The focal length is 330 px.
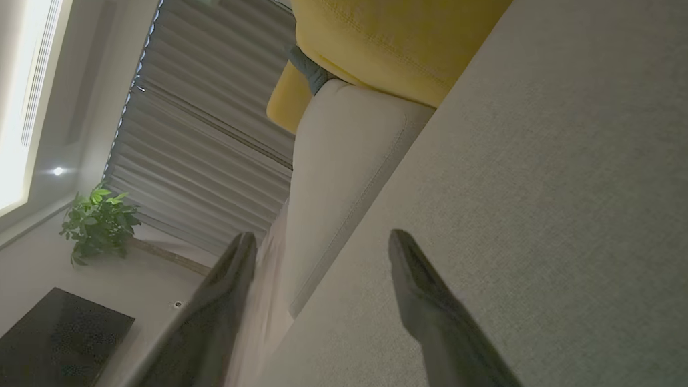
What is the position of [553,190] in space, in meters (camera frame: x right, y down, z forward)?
(0.128, -0.002, 0.211)

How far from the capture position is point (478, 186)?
0.27 meters

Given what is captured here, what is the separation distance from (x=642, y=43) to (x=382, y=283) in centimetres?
25.5

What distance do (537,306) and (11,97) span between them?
3.77 metres

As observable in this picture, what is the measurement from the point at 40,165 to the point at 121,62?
1341 mm

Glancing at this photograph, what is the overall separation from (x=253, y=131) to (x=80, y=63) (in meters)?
1.76

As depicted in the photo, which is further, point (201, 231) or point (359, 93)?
point (201, 231)

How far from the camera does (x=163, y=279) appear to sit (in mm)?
3351

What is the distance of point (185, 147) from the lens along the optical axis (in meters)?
3.76

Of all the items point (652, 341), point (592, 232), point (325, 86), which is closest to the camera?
point (652, 341)

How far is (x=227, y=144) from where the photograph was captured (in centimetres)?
378.5

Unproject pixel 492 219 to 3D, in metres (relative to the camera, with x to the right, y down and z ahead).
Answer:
(0.105, 0.019, 0.242)

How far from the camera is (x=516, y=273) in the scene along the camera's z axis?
203 mm

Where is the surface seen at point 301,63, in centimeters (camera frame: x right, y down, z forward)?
(-30.5, -91.7, 236.0)

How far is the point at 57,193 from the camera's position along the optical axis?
3523mm

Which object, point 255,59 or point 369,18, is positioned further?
point 255,59

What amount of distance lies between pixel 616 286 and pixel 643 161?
67mm

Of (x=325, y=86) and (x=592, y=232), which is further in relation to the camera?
(x=325, y=86)

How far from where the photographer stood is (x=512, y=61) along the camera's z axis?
12.96 inches

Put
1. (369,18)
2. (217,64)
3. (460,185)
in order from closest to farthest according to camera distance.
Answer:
(460,185) < (369,18) < (217,64)

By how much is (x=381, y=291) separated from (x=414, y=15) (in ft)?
1.35

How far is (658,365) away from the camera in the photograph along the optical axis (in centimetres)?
13.1

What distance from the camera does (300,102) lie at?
2.81 meters
